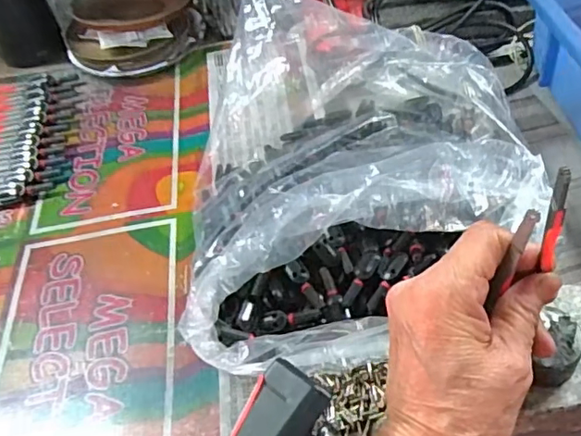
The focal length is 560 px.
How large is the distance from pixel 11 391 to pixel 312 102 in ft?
1.011

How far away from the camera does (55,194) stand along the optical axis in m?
0.470

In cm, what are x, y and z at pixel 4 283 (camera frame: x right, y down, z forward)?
(-19.2, 4.5, 41.8)

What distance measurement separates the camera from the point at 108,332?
0.377 metres

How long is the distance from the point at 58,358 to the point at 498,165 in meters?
0.299

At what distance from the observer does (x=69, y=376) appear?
0.361 metres

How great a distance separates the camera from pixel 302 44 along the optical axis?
1.396ft

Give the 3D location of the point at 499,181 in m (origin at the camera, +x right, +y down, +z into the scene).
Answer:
(0.133, -0.023, 0.335)

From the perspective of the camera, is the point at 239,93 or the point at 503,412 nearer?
the point at 503,412

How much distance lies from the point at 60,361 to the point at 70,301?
45 mm

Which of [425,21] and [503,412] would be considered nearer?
[503,412]

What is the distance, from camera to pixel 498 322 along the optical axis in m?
0.237

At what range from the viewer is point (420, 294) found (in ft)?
0.751

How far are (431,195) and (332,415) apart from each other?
0.465 feet

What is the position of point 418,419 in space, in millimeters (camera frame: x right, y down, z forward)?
(53, 81, 219)

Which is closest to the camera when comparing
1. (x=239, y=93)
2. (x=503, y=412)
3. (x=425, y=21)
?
(x=503, y=412)

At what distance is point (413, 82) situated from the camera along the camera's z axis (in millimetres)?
490

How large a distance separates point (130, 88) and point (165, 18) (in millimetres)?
75

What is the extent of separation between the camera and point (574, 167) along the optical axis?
0.415 metres

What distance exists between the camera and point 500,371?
0.217m

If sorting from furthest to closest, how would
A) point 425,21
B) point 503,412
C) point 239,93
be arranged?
point 425,21 > point 239,93 > point 503,412

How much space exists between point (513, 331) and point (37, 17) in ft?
1.815
